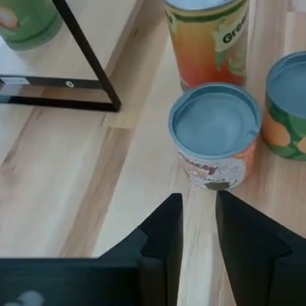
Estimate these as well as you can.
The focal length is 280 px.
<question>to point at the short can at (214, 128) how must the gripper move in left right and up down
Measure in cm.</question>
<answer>2.0 cm to the right and 0.7 cm up in the gripper frame.</answer>
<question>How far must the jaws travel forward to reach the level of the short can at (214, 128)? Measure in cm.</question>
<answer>Approximately 9.7 cm.</answer>
